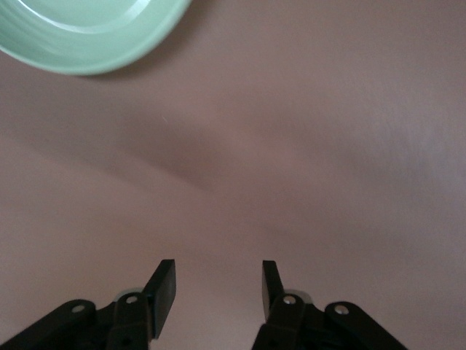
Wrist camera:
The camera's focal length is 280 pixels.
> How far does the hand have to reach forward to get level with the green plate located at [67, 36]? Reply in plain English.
The green plate located at [67, 36] lies ahead of the gripper tips, along the gripper axis, by 6 cm.
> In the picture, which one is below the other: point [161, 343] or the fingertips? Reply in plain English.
In the picture, point [161, 343] is below the fingertips.
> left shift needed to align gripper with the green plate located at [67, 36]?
Yes
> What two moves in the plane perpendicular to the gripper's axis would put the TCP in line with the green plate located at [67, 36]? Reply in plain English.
The in-plane displacement from the gripper axis to the green plate located at [67, 36] amounts to 11 cm to the left and 16 cm up.
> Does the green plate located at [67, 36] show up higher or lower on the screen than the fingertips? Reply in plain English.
In the camera image, the green plate located at [67, 36] appears higher than the fingertips.
